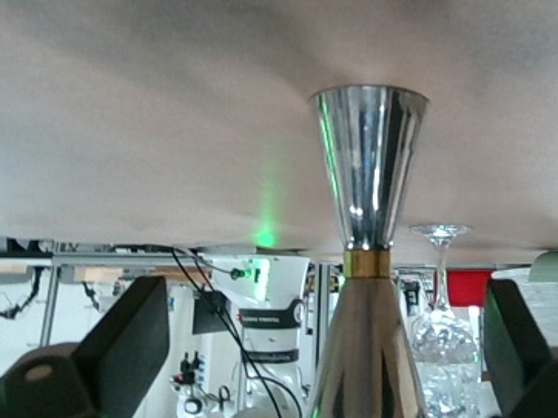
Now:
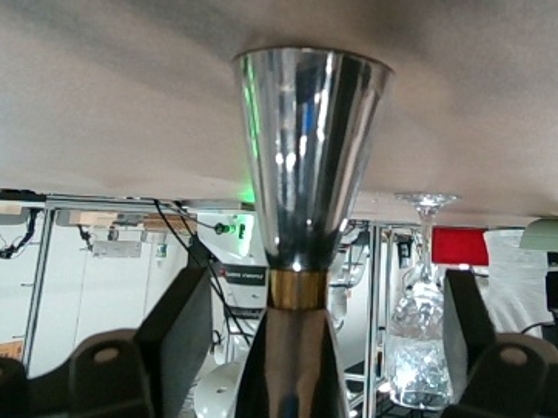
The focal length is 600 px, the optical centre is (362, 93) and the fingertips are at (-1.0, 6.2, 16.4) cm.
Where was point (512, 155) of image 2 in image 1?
[519, 174]
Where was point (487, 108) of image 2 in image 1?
[498, 126]
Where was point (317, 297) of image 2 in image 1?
[383, 269]
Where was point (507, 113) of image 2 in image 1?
[515, 128]
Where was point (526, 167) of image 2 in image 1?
[532, 188]
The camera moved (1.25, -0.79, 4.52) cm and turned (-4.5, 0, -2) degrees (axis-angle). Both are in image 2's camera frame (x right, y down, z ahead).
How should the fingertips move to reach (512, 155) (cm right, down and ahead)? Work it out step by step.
In image 1: (519, 174)
Lens distortion: small
Corrected for the turn = (519, 174) rotated by (4.5, 0, 2) degrees = (516, 132)
Parallax in y = 132 - 155 = -23 px
Pixels from centre = 132 - 93 = 39 px
Depth = (focal length * move down - pixels from centre * move ahead) / parallax = (600 * (-0.79) - 39 * 4.52) / (-23) = (-474 - 176.28) / (-23) = -650.28 / (-23) = 28.3 cm
Right of the camera = (x - centre x) * depth / focal length = (512 - 362) * 28.3 / 600 = 7.1 cm
Down from the camera = (y - centre y) * depth / focal length = (155 - 93) * 28.3 / 600 = 2.9 cm
Offset = (right, down, depth) - fingertips = (7.1, 2.9, 28.3) - (-1.0, 6.2, 16.4) = (8.1, -3.3, 11.9) cm
Would the fingertips close on that exact spot? no
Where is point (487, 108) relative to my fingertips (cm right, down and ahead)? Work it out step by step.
In image 1: (498, 126)
Lens distortion: small
Corrected for the turn = (498, 126) rotated by (4.5, 0, 2) degrees = (497, 84)
Parallax in y = 84 - 108 = -24 px
Pixels from centre = 84 - 93 = -9 px
Depth = (focal length * move down - pixels from centre * move ahead) / parallax = (600 * (-0.79) - (-9) * 4.52) / (-24) = (-474 - (-40.68)) / (-24) = -433.32 / (-24) = 18.1 cm
Right of the camera = (x - centre x) * depth / focal length = (487 - 362) * 18.1 / 600 = 3.8 cm
Down from the camera = (y - centre y) * depth / focal length = (108 - 93) * 18.1 / 600 = 0.5 cm
Offset = (right, down, depth) - fingertips = (3.8, 0.5, 18.1) - (-1.0, 6.2, 16.4) = (4.8, -5.7, 1.7) cm
Would the fingertips close on that exact spot? no
